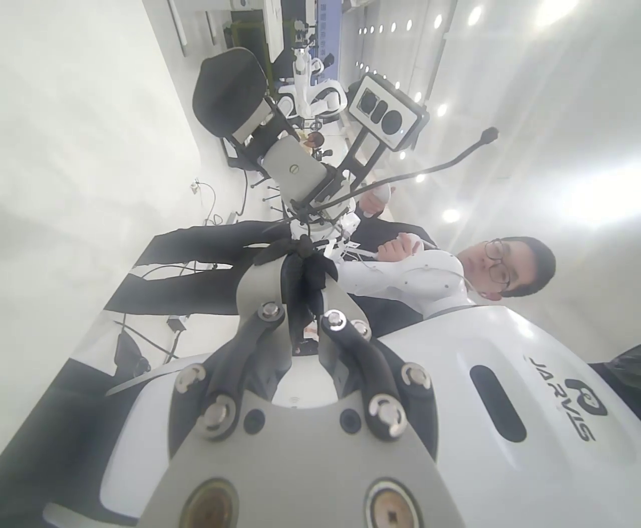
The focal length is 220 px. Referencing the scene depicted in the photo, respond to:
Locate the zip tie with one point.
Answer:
(415, 174)

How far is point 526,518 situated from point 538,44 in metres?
4.990

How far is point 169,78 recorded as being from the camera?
457 millimetres

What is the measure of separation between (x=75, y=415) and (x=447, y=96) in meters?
5.999

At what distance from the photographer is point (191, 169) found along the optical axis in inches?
21.11

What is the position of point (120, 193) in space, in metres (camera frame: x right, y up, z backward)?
(-0.287, 0.105, -0.341)

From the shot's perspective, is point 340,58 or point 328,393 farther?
point 340,58

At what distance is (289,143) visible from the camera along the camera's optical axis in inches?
7.49

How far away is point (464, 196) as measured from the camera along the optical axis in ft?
13.603

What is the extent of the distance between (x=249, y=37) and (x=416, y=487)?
3288 mm

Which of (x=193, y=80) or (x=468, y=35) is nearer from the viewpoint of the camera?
(x=193, y=80)

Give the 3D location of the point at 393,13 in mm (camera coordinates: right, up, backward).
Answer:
(1865, 5432, -4859)

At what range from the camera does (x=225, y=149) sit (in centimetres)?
237.2

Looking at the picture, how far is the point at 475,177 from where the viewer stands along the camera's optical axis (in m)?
3.914

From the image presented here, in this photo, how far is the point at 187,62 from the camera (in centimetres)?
171.5

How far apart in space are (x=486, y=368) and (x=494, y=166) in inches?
184.31

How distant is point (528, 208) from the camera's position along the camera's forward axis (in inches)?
126.67

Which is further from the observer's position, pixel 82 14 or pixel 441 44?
pixel 441 44
